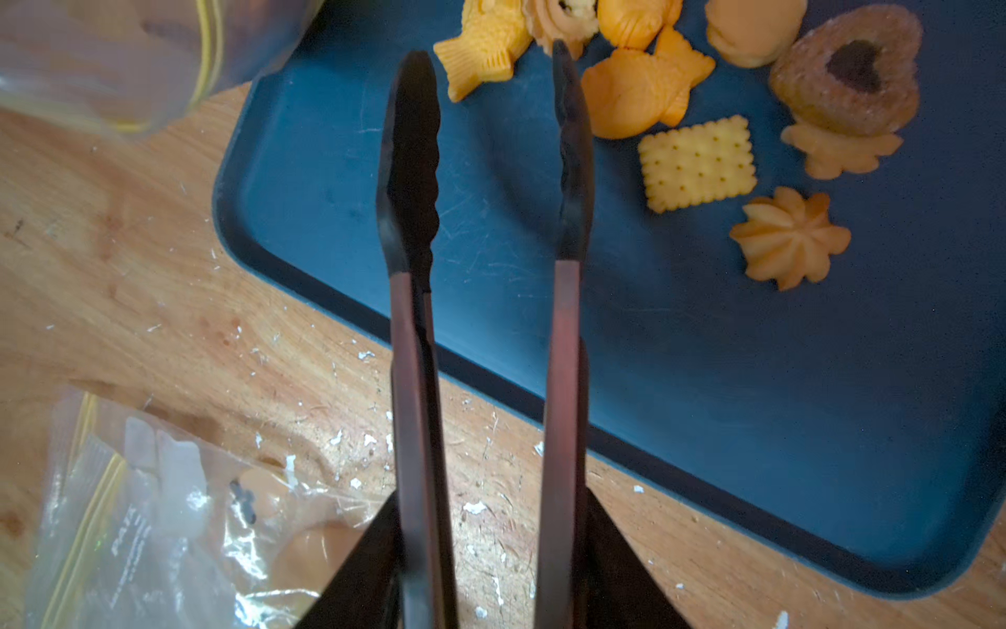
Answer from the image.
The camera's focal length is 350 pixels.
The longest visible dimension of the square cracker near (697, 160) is 1.9 inches.
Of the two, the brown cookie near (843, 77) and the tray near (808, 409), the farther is the tray.
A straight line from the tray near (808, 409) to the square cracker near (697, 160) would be 4.7 inches long.
